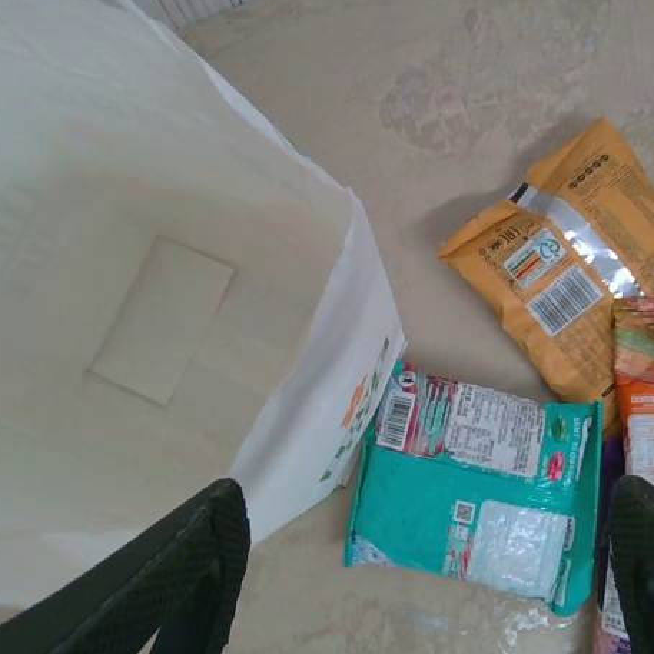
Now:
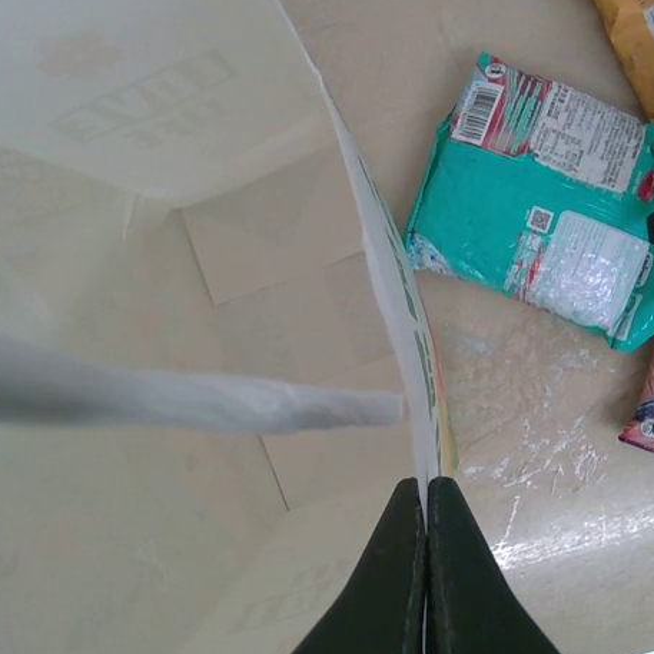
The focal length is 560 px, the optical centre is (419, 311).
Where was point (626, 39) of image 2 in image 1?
[516, 327]
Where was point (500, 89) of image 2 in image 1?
[412, 397]
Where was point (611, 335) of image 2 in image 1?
[550, 601]
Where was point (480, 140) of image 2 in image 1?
[401, 446]
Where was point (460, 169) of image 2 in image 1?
[387, 473]
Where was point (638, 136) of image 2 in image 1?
[540, 422]
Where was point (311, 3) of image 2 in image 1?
[244, 326]
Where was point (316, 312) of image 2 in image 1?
[279, 612]
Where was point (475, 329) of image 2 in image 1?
[428, 606]
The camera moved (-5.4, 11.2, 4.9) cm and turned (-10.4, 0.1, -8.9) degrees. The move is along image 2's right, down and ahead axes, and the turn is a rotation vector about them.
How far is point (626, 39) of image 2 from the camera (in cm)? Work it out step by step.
In image 1: (516, 327)
Lens distortion: small
Corrected for the turn = (516, 327) rotated by (10.4, -0.1, 8.9) degrees = (520, 240)
Parallax in y = 240 - 39 = 201 px
Pixels from centre = 240 - 311 = -71 px
Depth = (focal length * move down - pixels from centre * move ahead) / parallax = (560 * 11.2 - (-71) * 4.9) / 201 = (6272 - (-347.9)) / 201 = 6619.9 / 201 = 32.9 cm
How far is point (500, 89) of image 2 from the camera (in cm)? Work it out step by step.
In image 1: (412, 397)
Lens distortion: small
Corrected for the turn = (412, 397) rotated by (10.4, -0.1, 8.9) degrees = (406, 293)
Parallax in y = 293 - 89 = 204 px
Pixels from centre = 293 - 311 = -18 px
Depth = (focal length * move down - pixels from centre * move ahead) / parallax = (560 * 11.2 - (-18) * 4.9) / 204 = (6272 - (-88.2)) / 204 = 6360.2 / 204 = 31.2 cm
